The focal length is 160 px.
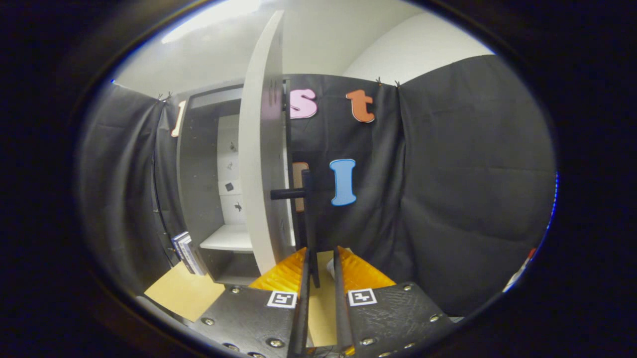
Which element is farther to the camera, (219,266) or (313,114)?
(313,114)

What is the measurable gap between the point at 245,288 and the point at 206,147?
0.262 metres

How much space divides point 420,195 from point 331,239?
297 millimetres

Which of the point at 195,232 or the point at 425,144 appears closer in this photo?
the point at 195,232

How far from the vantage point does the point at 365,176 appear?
1.439 feet

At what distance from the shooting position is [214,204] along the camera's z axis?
0.245 metres

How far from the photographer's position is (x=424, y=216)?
388 mm

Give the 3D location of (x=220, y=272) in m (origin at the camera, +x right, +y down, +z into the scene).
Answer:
(-0.189, 0.184, 0.215)

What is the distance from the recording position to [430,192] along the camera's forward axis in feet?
1.215

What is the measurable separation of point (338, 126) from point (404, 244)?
0.467m

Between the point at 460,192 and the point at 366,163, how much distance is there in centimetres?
26.6

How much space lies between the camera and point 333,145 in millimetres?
406

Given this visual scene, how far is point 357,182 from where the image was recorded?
0.437 meters

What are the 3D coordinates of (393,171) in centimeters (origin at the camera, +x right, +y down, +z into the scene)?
(20.8, -4.8, 45.0)

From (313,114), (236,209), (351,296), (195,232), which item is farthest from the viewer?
(313,114)

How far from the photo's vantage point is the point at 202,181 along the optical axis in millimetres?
213

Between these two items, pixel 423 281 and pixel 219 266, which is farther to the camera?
pixel 423 281

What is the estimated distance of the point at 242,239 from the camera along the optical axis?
0.203 m

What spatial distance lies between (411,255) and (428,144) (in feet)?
1.297

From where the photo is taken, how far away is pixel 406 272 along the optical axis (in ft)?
1.430

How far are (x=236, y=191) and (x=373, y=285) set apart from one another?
27.9 centimetres

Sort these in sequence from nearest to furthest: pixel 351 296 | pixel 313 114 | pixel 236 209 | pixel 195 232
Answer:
pixel 351 296 → pixel 195 232 → pixel 236 209 → pixel 313 114

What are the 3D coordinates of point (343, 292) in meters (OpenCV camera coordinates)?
(0.012, 0.070, 0.073)
